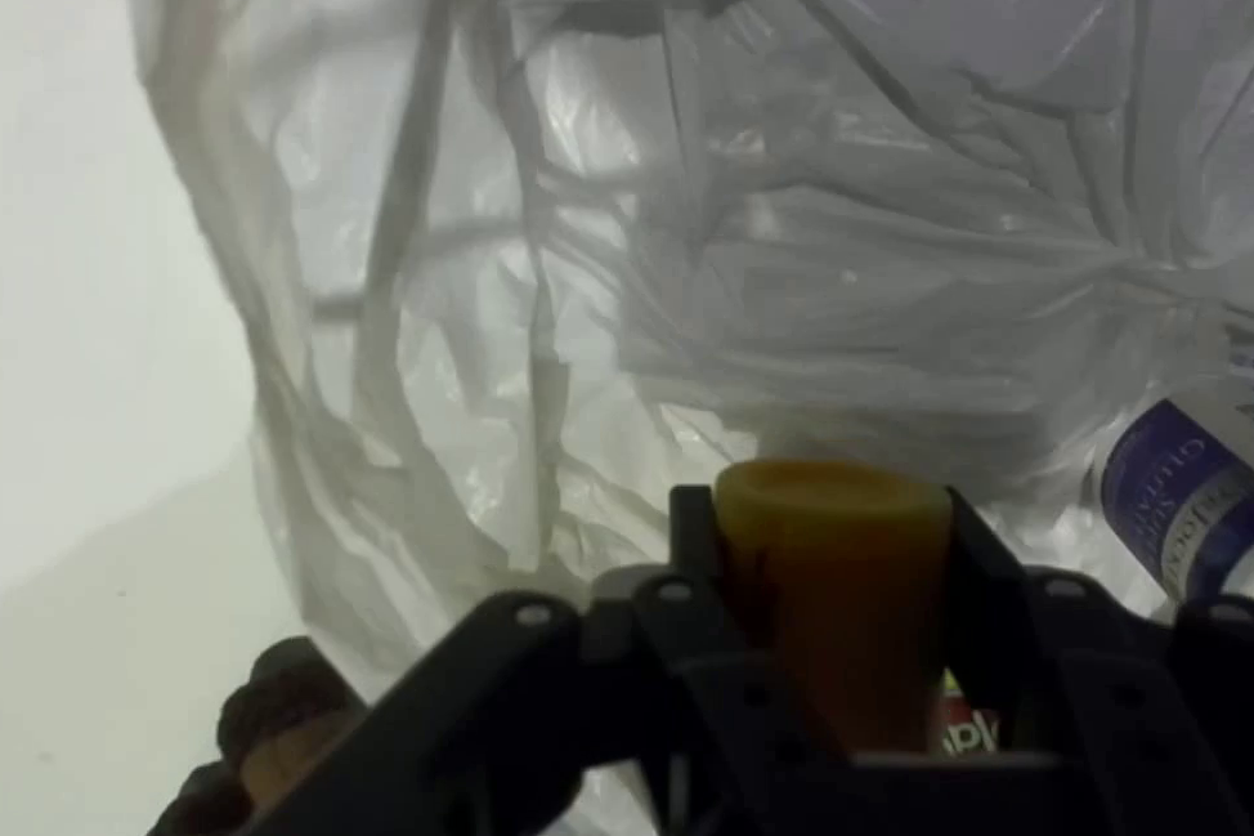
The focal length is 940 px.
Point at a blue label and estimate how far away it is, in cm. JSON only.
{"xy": [1187, 503], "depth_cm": 18.6}
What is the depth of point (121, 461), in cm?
22.9
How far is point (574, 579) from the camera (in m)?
0.220
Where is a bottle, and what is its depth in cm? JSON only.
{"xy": [1250, 505], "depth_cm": 17.5}
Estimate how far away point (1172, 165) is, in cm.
19.4
